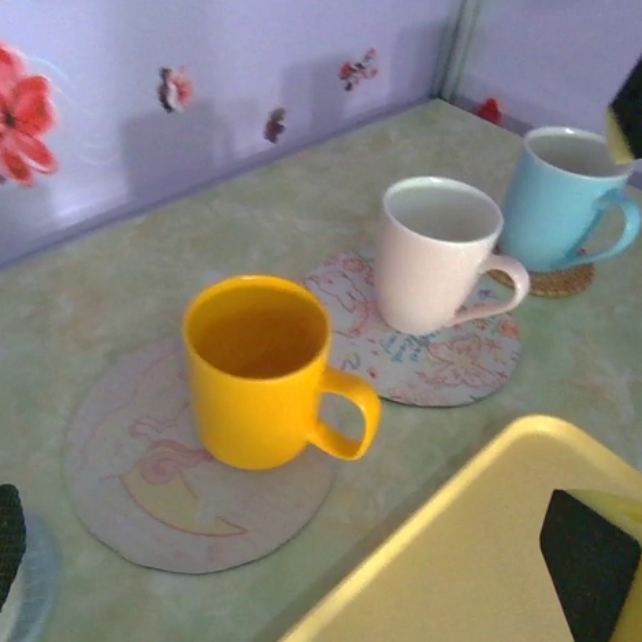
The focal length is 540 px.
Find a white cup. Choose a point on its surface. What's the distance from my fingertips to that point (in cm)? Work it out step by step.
Where the fingertips would meet: at (279, 481), depth ≈ 9.5 cm
White cup: at (437, 259), depth ≈ 35.2 cm
Forward = object depth − fingertip depth = 35.2 − 9.5 = 25.7 cm
Right of the fingertips ≈ 10.6 cm
Down from the fingertips ≈ -6.5 cm
Straight-line distance = √(forward² + right² + down²) = √(25.7² + 10.6² + (-6.5)²) = 28.5 cm
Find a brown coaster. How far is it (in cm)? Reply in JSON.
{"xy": [559, 278], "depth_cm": 47.6}
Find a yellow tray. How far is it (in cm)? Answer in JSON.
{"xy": [466, 534], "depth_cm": 31.3}
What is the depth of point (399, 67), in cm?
71.1
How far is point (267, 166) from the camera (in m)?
0.60
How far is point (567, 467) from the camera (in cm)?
34.6
